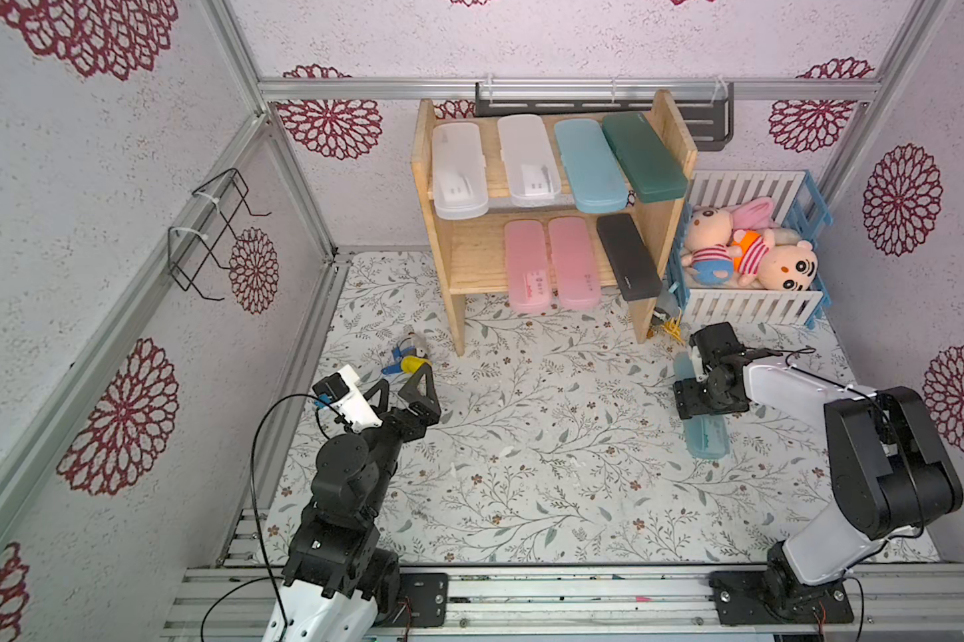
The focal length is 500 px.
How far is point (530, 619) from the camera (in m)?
0.749
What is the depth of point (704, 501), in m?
0.854
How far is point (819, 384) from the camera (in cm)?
57.0
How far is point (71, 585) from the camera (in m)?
0.598
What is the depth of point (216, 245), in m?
0.798
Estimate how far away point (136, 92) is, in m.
0.686
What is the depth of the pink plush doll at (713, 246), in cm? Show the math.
Actual size ~ 16.9 cm
Edge pixels: (713, 207), (713, 284)
Size in the image = 284 - 207 = 77 px
Distance from the camera = focal length * actual size / size in the image = 500 * 16.9 / 77 = 109.7 cm
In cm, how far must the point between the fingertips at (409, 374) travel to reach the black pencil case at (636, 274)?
42.6
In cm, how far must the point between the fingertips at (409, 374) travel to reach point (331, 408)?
14.5
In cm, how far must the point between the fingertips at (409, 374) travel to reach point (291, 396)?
21.1
